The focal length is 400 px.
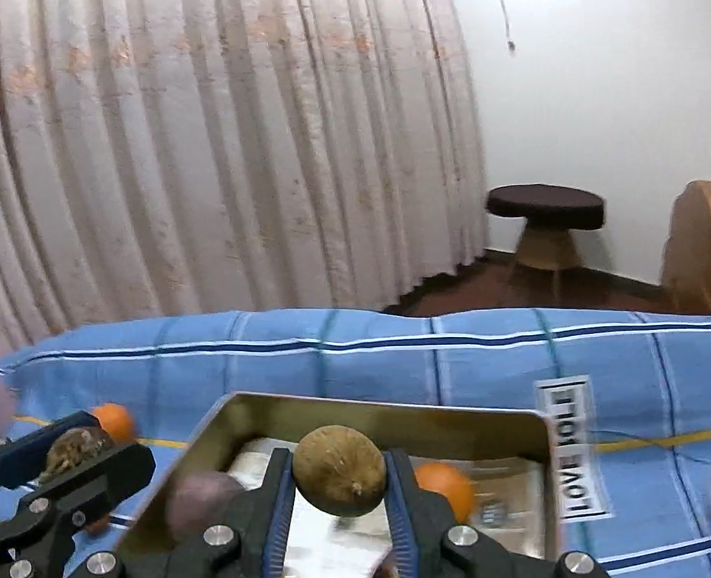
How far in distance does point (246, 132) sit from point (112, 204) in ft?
1.657

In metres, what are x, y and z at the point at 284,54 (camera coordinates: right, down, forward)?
(-0.234, -0.846, 1.207)

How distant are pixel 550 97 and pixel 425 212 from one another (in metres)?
1.050

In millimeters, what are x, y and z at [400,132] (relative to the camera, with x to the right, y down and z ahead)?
(216, -749, 1758)

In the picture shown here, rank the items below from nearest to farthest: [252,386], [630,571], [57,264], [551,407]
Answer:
[630,571] → [551,407] → [252,386] → [57,264]

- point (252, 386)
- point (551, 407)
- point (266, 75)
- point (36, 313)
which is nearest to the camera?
point (551, 407)

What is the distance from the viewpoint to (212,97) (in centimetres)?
108.6

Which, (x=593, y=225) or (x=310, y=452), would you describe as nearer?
(x=310, y=452)

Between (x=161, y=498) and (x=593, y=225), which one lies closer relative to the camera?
(x=161, y=498)

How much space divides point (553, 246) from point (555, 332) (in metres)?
1.713

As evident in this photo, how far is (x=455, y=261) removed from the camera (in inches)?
86.51

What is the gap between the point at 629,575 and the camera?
120 millimetres

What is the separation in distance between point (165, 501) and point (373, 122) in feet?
5.447

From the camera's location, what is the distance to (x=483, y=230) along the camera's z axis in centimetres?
237.1

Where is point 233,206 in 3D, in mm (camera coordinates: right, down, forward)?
(-385, -276, 1208)

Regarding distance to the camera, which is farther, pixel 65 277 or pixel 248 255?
pixel 248 255

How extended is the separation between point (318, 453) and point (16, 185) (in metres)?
1.091

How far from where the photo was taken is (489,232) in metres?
2.411

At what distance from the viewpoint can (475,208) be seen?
2.252 metres

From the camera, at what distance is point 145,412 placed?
288 mm

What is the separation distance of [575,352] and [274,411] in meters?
0.195

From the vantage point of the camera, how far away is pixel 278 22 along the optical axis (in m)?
1.158

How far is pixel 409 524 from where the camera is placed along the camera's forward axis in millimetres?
76
